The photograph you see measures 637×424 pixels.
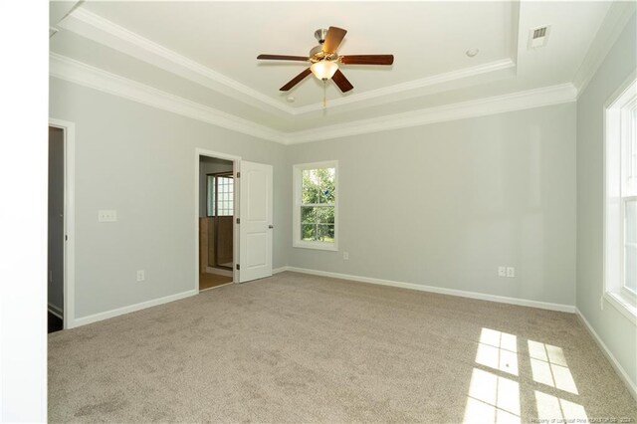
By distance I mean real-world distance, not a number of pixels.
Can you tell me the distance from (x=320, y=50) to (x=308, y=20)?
0.34 metres

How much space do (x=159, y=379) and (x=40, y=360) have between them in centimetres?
114

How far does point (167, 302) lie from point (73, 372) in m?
1.76

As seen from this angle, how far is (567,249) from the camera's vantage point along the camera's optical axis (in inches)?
144

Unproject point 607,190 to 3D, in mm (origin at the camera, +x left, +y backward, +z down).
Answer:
(-2400, -2576, -178)

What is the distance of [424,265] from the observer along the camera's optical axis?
4559 mm

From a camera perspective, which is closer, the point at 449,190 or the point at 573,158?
the point at 573,158

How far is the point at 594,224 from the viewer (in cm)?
290

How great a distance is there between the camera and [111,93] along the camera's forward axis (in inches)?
136

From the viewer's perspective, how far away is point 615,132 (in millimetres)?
2541

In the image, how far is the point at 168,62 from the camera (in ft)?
10.6

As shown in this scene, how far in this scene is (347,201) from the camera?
5305mm

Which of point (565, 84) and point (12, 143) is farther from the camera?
point (565, 84)

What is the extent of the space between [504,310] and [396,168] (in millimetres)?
2379

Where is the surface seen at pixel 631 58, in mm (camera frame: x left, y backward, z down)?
(-2131, -2113, -1047)

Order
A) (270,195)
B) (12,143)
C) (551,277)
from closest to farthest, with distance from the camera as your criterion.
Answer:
(12,143), (551,277), (270,195)

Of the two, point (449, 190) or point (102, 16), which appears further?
point (449, 190)

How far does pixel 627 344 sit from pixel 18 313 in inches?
135

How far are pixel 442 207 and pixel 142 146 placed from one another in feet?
13.2

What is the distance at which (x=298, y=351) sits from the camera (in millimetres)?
2627

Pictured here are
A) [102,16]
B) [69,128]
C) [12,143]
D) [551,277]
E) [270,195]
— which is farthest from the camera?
[270,195]

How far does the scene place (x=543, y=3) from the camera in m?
2.20

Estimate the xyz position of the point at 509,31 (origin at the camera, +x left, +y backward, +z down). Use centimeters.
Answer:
(-171, -278, -162)
